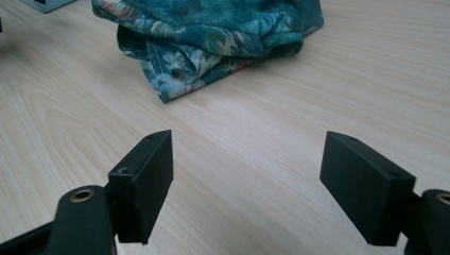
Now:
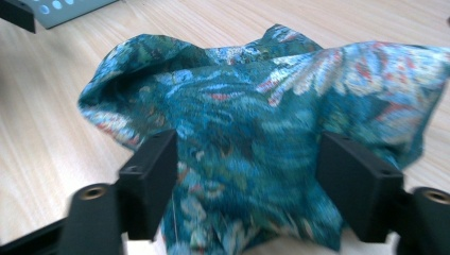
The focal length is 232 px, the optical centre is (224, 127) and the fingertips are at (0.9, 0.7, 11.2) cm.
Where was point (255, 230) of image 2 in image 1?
[214, 60]
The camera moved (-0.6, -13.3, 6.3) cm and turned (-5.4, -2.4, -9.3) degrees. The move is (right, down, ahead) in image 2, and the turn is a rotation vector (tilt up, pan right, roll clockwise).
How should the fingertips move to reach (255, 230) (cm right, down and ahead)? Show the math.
Same point in image 1: (214, 60)
Lens distortion: small
Without the rotation = (214, 60) rotated by (5.4, 2.4, 9.3) degrees = (237, 36)
Shift in y = 36 - 230 = -194 px
Pixels from centre = 36 - 127 = -91 px
Depth = (focal length · move down - pixels from centre · move ahead) / shift = (232 · (-13.3) - (-91) · 6.3) / (-194) = (-3085.6 - (-573.3)) / (-194) = -2512.3 / (-194) = 13.0 cm
Right of the camera = (x - centre x) · depth / focal length = (255 - 224) · 13.0 / 232 = 1.7 cm
Down from the camera = (y - centre y) · depth / focal length = (230 - 127) · 13.0 / 232 = 5.8 cm
From the fingertips = (right, down, depth) - fingertips = (1.7, 5.8, 13.0) - (0.9, 0.7, 11.2) = (0.8, 5.1, 1.8) cm
Would the fingertips close on that exact spot? no
